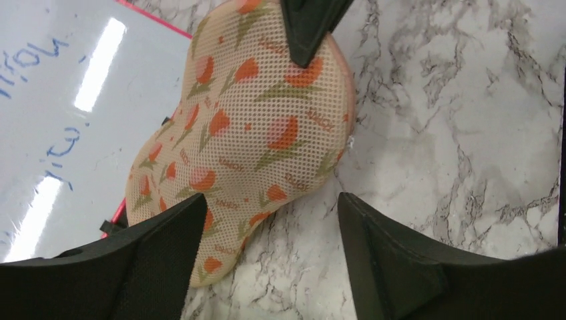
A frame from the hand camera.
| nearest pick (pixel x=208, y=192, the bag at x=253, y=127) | The bag at x=253, y=127 |
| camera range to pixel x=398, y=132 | 31.4 centimetres |
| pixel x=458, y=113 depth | 30.1 centimetres |
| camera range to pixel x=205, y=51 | 24.1 centimetres |
